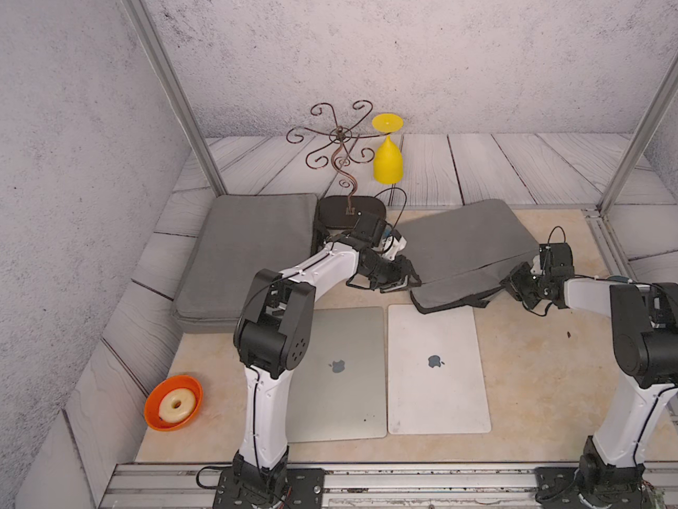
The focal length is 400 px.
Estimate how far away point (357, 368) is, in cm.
89.3
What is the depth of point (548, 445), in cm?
80.1
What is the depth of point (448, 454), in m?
0.793
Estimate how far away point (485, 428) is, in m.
0.810
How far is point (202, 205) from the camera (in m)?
1.122
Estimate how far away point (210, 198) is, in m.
1.171
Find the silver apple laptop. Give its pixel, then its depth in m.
(357, 373), 0.886 m
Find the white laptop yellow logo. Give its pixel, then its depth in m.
(437, 383), 0.870 m
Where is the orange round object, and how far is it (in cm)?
(172, 401), 82.0 cm
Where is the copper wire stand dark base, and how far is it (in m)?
(348, 212), 1.188 m
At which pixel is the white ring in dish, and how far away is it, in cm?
(170, 414), 80.9 cm
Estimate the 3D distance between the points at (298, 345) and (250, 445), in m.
0.209
